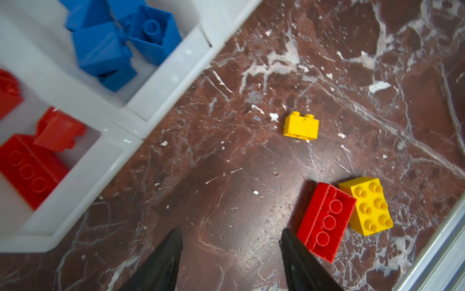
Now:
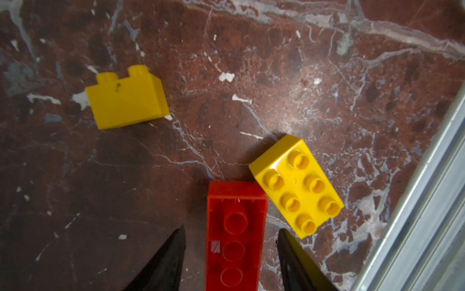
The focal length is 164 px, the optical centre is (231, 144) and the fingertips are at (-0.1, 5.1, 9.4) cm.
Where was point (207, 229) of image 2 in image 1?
[319, 201]
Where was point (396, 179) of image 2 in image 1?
[421, 234]
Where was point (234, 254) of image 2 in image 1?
[328, 225]
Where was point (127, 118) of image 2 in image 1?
[301, 133]
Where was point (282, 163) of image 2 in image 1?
[366, 185]
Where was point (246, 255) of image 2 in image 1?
[334, 229]
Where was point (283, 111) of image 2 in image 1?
[364, 163]
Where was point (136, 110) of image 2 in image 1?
[307, 132]
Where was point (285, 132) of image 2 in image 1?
[362, 175]
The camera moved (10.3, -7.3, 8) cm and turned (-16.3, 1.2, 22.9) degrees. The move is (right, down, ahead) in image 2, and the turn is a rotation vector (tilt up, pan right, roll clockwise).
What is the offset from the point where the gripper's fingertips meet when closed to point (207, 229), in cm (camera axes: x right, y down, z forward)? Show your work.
Match in image 1: (319, 201)
Lens distortion: small
Corrected for the turn = (319, 201) rotated by (16.3, -1.2, -22.9) degrees = (318, 117)
Disparity in y = 117 - 229 = -112 px
Pixels from centre = 117 - 144 = -27 px
Depth = (focal length * move down - pixels from centre * move ahead) / disparity = (164 * (-7.3) - (-27) * 8) / (-112) = (-1197.2 - (-216)) / (-112) = -981.2 / (-112) = 8.8 cm
Right of the camera ~ -1.3 cm
Down from the camera ~ 4.2 cm
Offset = (right, down, depth) - fingertips = (-1.3, 4.2, 8.8) - (-0.1, 5.1, 9.4) = (-1.2, -0.9, -0.6) cm
Would closing now pinch that exact spot? maybe
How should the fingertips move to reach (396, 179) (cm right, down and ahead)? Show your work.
Match in image 1: (421, 234)
Lens distortion: small, but non-square pixels can throw off triangulation
Estimated depth ~ 11.7 cm
Right of the camera ~ 11.8 cm
Down from the camera ~ 2.3 cm
Offset = (right, down, depth) - fingertips = (11.8, 2.3, 11.7) - (-0.1, 5.1, 9.4) = (11.9, -2.8, 2.3) cm
Would closing now pinch that exact spot? no
